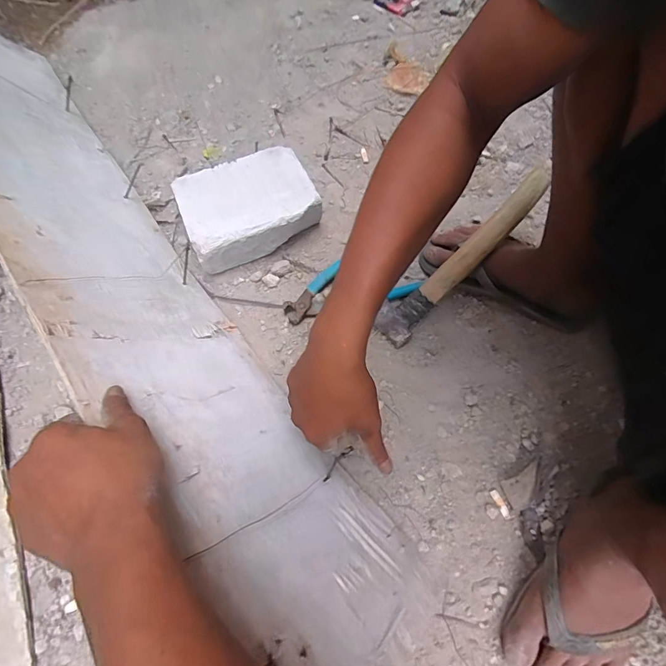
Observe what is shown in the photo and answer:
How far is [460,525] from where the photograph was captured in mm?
445

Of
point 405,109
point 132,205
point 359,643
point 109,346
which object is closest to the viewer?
point 359,643

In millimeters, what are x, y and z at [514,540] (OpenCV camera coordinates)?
(205, 231, 439)

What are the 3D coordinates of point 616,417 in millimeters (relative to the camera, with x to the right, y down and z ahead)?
(362, 106, 488)

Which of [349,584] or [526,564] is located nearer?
[349,584]

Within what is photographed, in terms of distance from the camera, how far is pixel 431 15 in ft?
3.01

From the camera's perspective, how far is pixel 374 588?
1.121 feet

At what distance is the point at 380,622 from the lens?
31.8 centimetres

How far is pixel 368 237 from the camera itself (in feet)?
1.06

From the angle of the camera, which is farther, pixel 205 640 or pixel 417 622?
pixel 417 622

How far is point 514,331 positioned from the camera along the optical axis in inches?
21.39

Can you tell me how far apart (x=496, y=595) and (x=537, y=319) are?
1.129ft

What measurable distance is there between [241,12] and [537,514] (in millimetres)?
1187

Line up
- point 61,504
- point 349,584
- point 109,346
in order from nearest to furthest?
point 61,504 < point 349,584 < point 109,346

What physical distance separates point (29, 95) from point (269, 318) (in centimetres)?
57.9

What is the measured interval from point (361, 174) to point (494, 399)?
43.7 cm

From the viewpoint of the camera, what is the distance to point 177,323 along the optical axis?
46.7cm

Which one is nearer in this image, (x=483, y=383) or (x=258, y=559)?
(x=258, y=559)

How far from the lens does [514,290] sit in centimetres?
53.9

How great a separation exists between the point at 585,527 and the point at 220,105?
902 millimetres

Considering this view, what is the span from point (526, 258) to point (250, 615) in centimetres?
48.7

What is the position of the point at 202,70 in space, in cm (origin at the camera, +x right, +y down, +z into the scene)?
(-27.7, -56.3, 79.7)

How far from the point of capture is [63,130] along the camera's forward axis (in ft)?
2.13
